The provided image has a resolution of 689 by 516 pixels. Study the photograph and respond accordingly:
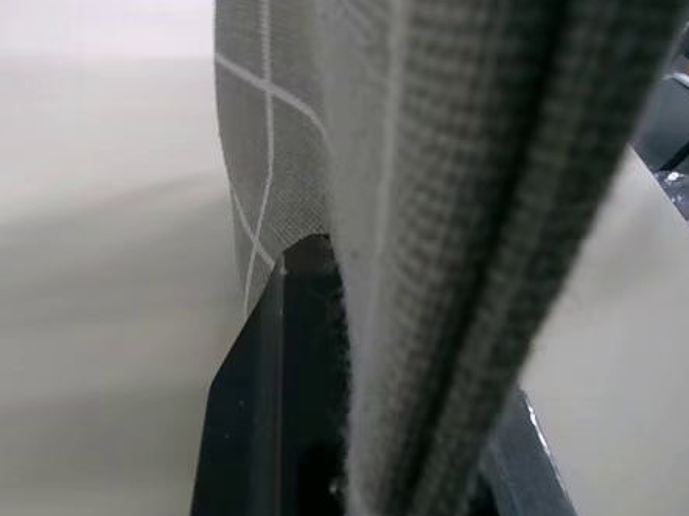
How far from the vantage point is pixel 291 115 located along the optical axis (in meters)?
0.09

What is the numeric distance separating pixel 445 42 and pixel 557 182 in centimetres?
1.5

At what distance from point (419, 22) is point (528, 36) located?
0.01 metres

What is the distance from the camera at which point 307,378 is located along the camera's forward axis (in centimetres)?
6.4

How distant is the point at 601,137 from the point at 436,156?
0.01m

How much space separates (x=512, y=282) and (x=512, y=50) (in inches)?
0.76

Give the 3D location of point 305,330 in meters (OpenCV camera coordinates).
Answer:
(-0.004, 0.008, 0.067)

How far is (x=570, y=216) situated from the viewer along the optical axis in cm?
5.1

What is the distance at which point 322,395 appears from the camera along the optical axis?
64 millimetres

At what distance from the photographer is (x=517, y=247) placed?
0.05 metres

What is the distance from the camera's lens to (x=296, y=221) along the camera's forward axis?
9.5cm

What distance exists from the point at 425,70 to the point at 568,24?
0.040 feet

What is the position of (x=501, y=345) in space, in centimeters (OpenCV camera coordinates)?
(1.4, 0.8, 5.6)

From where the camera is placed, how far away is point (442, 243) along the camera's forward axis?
0.06 metres

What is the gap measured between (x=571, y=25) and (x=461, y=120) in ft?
0.04

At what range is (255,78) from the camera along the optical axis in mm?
97

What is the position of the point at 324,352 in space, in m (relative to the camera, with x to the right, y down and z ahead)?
(-0.002, 0.010, 0.065)

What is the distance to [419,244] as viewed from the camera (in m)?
0.06
